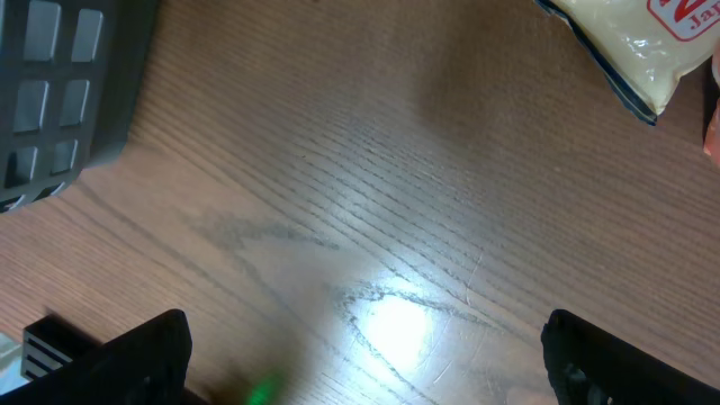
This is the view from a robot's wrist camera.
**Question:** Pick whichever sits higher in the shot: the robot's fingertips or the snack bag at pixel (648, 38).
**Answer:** the snack bag at pixel (648, 38)

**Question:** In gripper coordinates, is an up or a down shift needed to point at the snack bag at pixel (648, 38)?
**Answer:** up

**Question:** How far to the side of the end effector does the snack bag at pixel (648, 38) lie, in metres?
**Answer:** right 0.104 metres

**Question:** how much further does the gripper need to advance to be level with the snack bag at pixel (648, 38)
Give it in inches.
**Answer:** 2.8 inches

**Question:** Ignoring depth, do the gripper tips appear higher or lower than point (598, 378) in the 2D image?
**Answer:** higher

